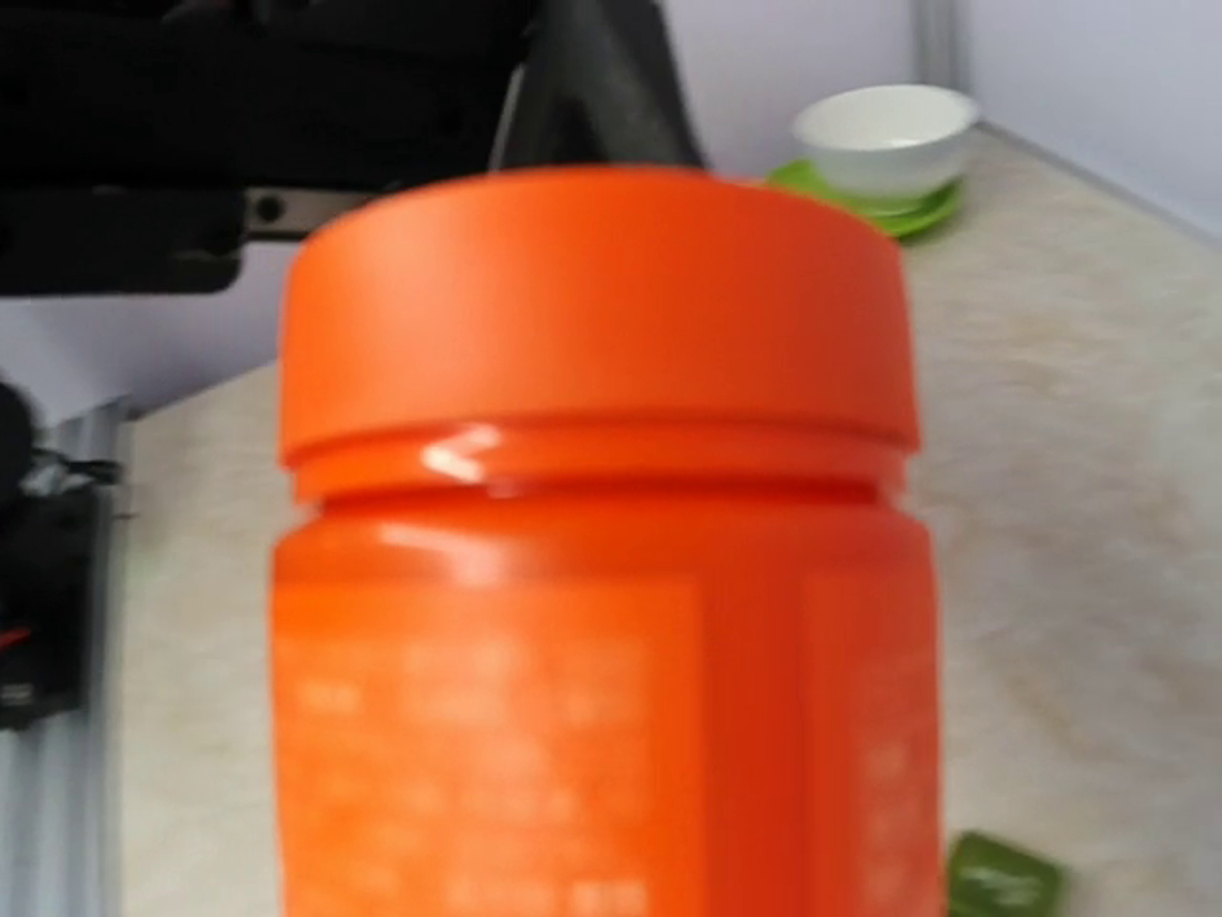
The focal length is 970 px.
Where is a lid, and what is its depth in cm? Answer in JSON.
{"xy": [558, 295], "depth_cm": 5.9}
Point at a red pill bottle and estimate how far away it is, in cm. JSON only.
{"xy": [604, 621], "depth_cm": 5.5}
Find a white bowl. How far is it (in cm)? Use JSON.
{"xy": [884, 153], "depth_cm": 60.0}
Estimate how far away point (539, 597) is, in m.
0.056
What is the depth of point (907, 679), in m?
0.066
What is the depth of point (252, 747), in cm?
42.1
